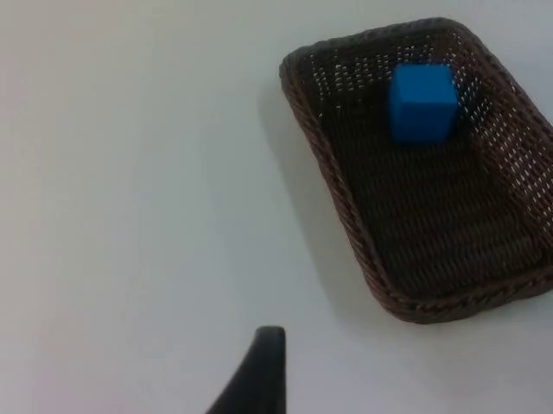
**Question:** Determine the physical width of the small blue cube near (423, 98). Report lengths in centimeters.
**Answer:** roughly 6.1 cm

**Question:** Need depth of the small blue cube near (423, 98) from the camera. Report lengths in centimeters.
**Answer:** roughly 46.2 cm

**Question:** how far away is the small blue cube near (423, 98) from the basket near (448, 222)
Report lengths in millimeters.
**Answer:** roughly 109 mm

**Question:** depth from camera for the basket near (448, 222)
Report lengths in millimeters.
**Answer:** roughly 457 mm

